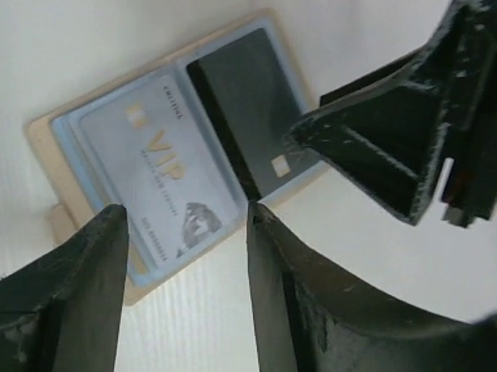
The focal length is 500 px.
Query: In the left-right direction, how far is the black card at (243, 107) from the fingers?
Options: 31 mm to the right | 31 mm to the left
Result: 31 mm to the right
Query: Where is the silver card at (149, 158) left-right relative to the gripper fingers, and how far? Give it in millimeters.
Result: 19 mm to the left
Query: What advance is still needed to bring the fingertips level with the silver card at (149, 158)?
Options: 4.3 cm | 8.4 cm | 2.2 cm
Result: 8.4 cm
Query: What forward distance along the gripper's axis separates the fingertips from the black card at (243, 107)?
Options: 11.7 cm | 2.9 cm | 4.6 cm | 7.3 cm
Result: 11.7 cm
